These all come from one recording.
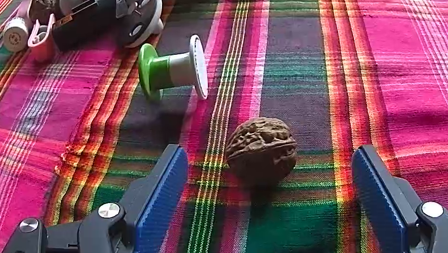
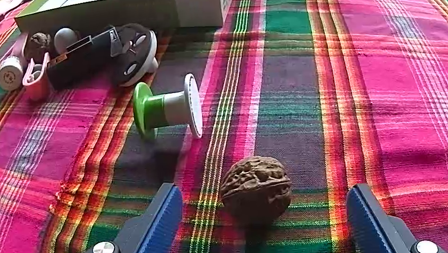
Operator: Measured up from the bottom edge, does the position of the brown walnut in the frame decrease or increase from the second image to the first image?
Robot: increase
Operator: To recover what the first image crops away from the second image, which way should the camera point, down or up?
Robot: up
